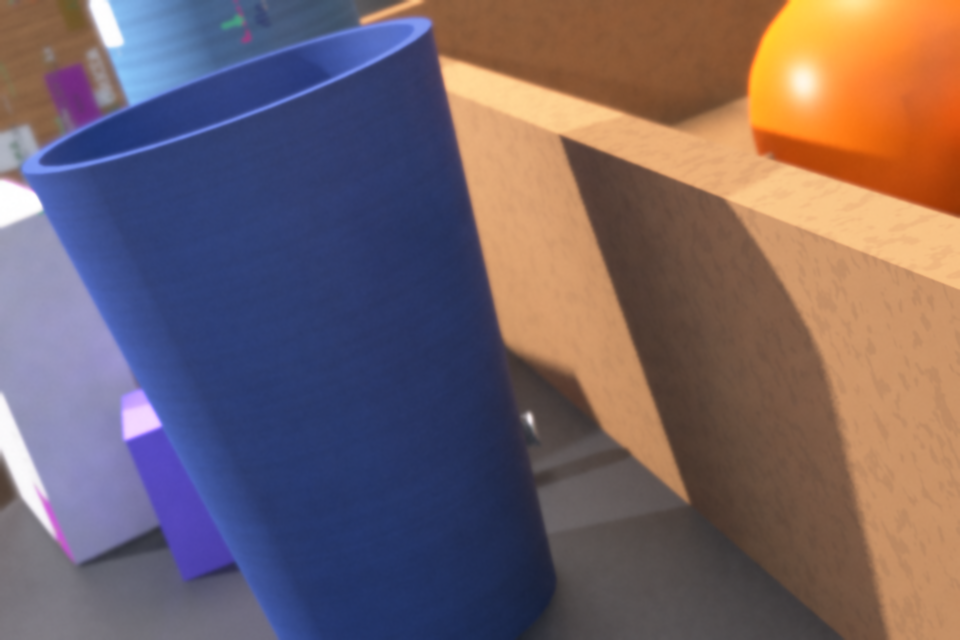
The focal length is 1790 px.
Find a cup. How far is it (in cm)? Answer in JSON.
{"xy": [318, 333], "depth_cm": 28.4}
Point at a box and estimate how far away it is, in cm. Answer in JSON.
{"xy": [63, 392], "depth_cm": 41.4}
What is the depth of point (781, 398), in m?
0.26
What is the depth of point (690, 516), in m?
0.34
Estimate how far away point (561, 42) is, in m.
0.62
